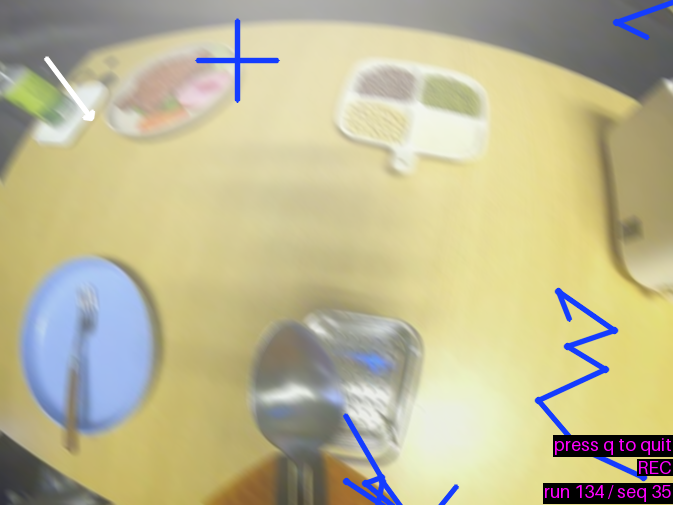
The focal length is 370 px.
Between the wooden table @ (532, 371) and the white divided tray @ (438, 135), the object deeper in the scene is the white divided tray.
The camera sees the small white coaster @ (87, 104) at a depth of 50.3cm.
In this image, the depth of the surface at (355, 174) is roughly 37.8cm.
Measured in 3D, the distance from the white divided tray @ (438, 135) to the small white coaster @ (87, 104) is 57.8cm.
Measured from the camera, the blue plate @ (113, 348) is 32.7cm away.
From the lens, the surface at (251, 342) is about 32.3cm away.
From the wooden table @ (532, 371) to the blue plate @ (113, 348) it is 41.6cm.
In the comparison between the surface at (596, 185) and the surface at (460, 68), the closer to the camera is the surface at (596, 185).
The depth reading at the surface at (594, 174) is 34.9cm.
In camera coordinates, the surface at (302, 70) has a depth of 45.8cm.
